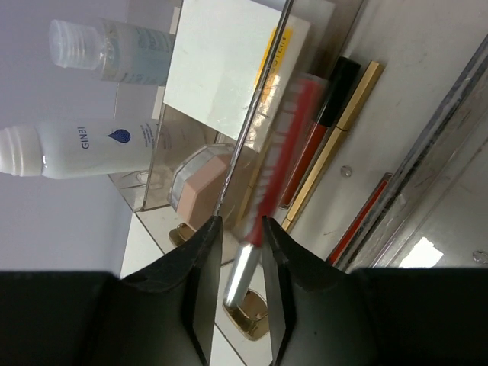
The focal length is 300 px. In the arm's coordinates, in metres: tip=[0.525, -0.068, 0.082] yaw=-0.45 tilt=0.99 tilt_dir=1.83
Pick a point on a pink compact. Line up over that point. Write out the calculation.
Pink compact: at (203, 187)
Going straight down, the gripper lands at: (323, 199)
Offset right in the picture ~ -0.049 m
Offset up in the picture ~ 0.011 m
Picture right, in the arm's axes = (cos(yaw), sin(yaw)) = (cos(-0.45), sin(-0.45)) = (0.900, -0.435)
Picture up, in the arm's axes = (-sin(yaw), cos(yaw)) = (0.435, 0.900)
Move = offset right * picture right + offset up * picture up = -0.049 * (0.900, -0.435) + 0.011 * (0.435, 0.900) = (-0.039, 0.031) m
Target = tip + move = (0.525, -0.068) + (-0.039, 0.031) = (0.486, -0.037) m
Distance to move = sqrt((-0.039)**2 + 0.031**2) = 0.050 m
Lined up before moving (within 0.02 m)? 0.050 >= 0.02, so no
